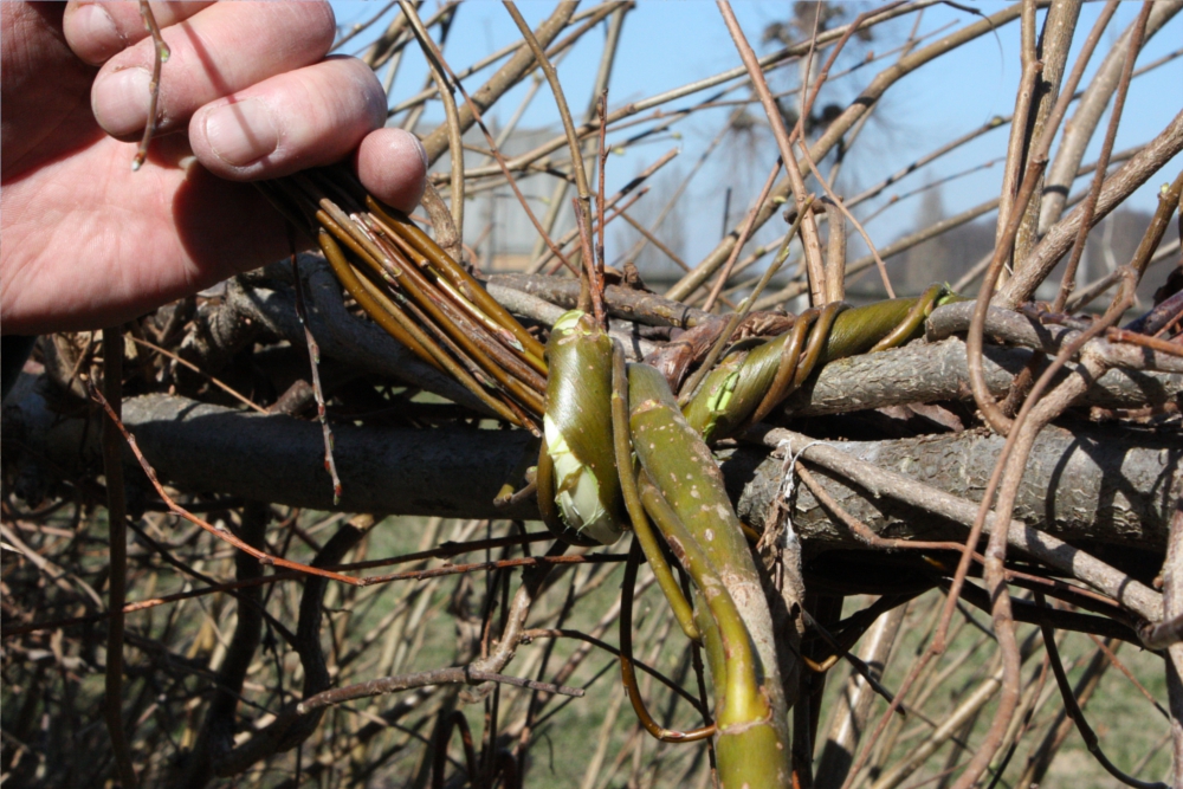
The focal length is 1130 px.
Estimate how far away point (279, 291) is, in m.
0.26
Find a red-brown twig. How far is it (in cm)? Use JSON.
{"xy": [196, 519], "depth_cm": 21.4}
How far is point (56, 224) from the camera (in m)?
0.23
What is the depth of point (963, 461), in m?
0.16
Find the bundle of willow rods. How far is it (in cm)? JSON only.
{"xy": [418, 291], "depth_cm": 18.6}
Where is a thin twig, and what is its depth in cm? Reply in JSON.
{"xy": [315, 380], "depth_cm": 20.7}
